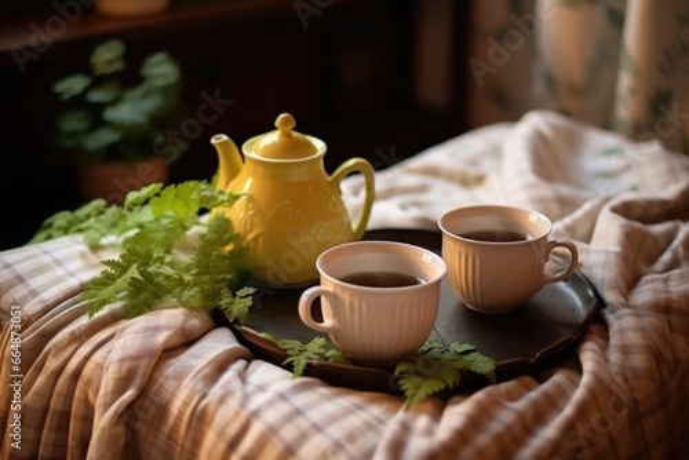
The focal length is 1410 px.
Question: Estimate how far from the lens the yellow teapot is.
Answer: Somewhere near 119.9 cm.

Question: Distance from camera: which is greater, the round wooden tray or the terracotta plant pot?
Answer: I'd go with the terracotta plant pot.

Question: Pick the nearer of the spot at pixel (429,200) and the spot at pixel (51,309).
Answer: Closer: the spot at pixel (51,309)

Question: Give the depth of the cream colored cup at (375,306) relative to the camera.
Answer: Depth: 106.2 cm.

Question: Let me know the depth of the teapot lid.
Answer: The depth is 121.0 cm.

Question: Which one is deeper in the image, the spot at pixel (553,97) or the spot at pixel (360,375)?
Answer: The more distant is the spot at pixel (553,97).

